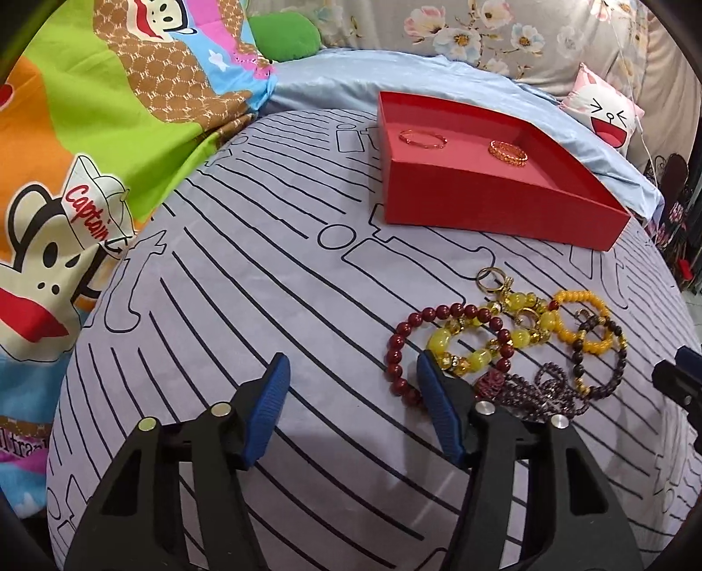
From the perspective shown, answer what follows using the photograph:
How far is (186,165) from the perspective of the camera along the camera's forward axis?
26.8cm

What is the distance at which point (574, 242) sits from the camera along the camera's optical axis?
0.586 ft

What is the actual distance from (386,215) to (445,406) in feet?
0.441

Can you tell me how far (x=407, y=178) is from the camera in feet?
0.507

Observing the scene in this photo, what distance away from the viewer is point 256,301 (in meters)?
0.145

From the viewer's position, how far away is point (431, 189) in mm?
159

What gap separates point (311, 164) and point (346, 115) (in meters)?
0.185

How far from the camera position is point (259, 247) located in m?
0.171

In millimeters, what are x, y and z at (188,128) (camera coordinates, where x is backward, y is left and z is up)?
(-256, 208, 201)

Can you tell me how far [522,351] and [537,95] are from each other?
4.409ft

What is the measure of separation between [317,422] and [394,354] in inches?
1.91

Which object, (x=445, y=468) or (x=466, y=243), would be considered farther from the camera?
(x=466, y=243)

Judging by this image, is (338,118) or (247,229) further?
(338,118)

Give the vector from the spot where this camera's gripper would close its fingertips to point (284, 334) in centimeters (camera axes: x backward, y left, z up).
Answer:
(-0.3, 3.4, 1.0)

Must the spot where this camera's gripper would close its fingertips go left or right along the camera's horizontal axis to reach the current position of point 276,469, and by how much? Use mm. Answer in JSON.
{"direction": "left", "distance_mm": 32}

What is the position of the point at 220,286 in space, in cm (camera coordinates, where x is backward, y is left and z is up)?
(-15.0, 7.9, -0.1)

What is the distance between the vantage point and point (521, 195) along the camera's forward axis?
0.152 metres

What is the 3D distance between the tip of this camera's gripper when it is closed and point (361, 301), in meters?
0.032

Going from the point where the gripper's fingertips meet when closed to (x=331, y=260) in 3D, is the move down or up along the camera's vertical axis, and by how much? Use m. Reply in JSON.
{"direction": "up", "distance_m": 0.050}

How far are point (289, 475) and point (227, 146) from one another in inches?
13.87

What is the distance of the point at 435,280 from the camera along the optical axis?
15.7 cm

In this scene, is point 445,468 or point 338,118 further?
point 338,118

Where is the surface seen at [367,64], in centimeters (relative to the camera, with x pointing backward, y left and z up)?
(-59.5, -4.8, 64.5)

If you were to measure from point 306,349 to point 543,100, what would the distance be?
4.402ft

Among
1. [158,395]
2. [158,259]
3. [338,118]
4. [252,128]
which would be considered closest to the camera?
[158,395]

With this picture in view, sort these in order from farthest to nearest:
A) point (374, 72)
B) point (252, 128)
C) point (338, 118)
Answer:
point (374, 72) → point (338, 118) → point (252, 128)

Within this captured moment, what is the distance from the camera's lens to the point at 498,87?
0.659m
